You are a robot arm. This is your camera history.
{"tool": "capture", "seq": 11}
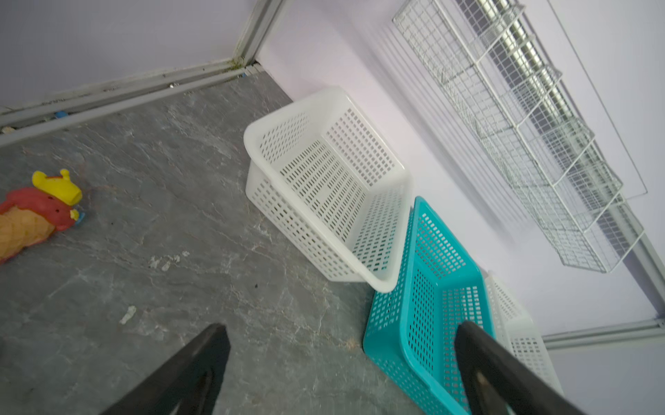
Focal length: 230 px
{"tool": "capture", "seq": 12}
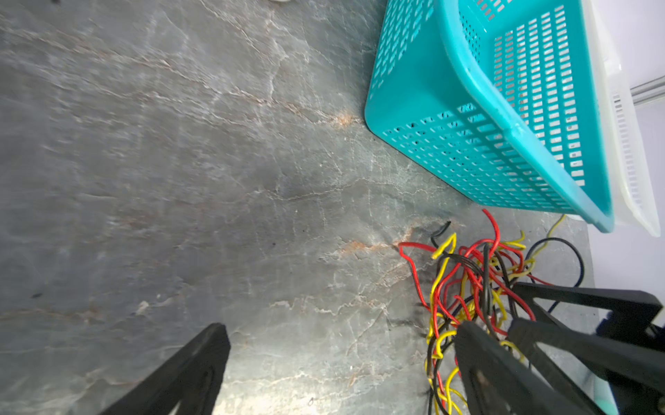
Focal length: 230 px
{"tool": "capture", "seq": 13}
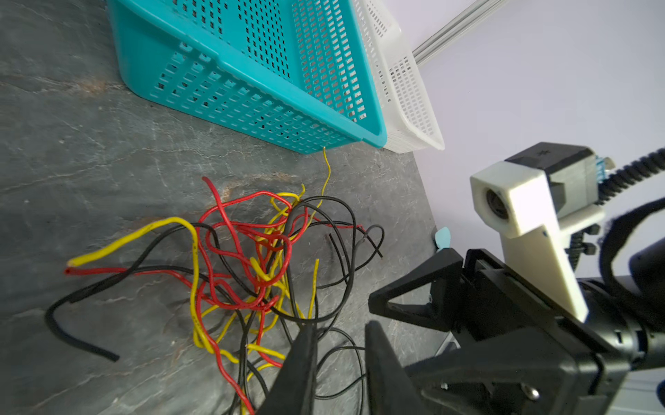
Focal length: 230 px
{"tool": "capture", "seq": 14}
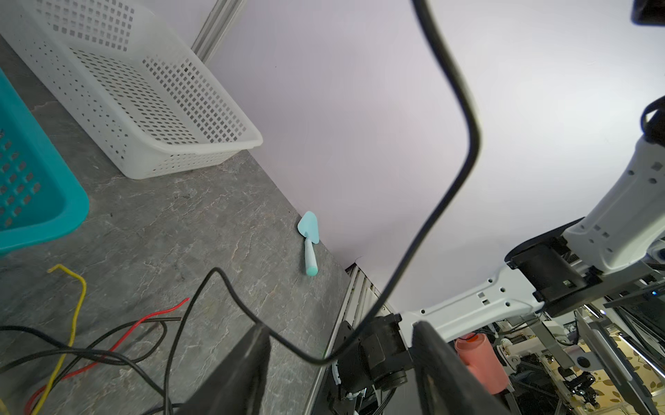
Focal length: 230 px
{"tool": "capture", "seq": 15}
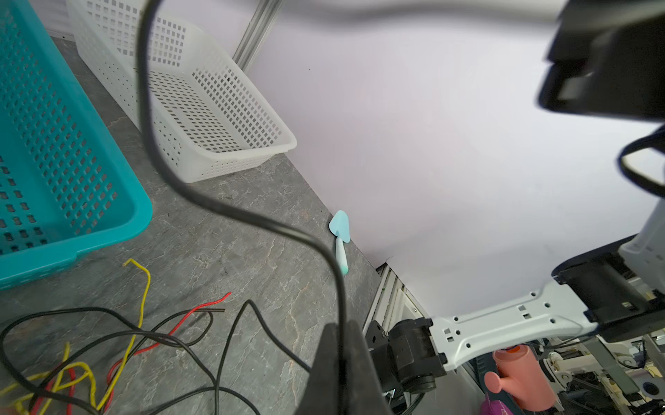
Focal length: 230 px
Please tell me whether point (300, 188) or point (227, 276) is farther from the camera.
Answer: point (300, 188)
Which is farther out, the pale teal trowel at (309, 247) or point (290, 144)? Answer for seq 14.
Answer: point (290, 144)
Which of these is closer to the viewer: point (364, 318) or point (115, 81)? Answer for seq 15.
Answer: point (115, 81)
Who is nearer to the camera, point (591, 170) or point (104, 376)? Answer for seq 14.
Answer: point (104, 376)
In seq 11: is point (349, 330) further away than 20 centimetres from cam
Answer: yes
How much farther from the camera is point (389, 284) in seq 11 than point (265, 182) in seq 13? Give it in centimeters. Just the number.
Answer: 4
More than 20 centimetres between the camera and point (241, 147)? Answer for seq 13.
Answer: yes
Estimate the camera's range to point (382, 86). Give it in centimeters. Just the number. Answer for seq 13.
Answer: 39
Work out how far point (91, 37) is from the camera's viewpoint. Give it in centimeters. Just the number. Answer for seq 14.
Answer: 42
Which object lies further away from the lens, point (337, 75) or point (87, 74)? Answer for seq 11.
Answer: point (337, 75)
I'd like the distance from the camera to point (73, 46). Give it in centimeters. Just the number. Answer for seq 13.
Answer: 17
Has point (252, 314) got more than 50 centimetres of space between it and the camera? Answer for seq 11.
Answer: no
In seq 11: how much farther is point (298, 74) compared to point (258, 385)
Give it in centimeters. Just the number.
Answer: 30
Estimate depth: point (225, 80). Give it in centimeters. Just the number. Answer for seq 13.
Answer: 16
